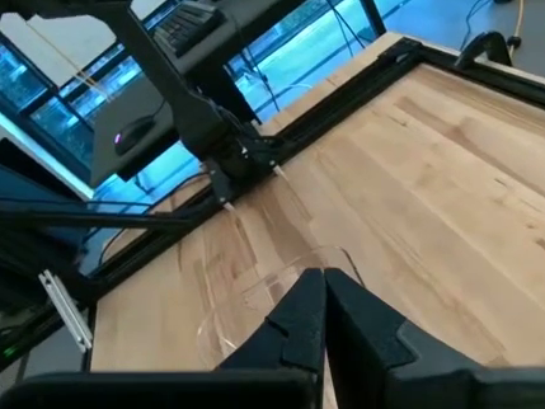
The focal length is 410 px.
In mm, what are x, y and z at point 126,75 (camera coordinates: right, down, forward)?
(-1081, -956, 3119)

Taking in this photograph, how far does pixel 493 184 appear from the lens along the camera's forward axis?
0.46m

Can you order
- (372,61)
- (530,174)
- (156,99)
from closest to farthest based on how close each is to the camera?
(530,174)
(372,61)
(156,99)

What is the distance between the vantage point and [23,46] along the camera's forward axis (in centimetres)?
287.4

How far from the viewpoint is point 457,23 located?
92.94 inches

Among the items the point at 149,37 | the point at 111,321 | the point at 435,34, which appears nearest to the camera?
the point at 149,37

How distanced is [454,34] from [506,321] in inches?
93.17

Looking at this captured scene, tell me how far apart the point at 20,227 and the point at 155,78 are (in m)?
0.32

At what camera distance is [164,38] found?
46.28 inches

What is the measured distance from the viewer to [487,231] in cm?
42.1

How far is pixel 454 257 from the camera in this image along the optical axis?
42.3cm

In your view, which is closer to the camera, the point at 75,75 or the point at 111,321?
the point at 111,321

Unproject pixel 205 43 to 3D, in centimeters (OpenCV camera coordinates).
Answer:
(-16.1, -38.7, 101.0)

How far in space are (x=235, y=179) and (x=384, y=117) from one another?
0.27 m

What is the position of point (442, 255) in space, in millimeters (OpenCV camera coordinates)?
(182, 55, 432)

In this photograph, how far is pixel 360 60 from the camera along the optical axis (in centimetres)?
82.7

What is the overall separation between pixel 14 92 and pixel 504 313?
359.2cm

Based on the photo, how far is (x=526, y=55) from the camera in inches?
73.47

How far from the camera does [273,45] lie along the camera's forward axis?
11.072ft

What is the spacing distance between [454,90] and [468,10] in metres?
2.22

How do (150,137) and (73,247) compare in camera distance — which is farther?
(73,247)

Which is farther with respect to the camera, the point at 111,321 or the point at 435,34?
the point at 435,34

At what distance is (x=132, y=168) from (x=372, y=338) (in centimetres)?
105.3
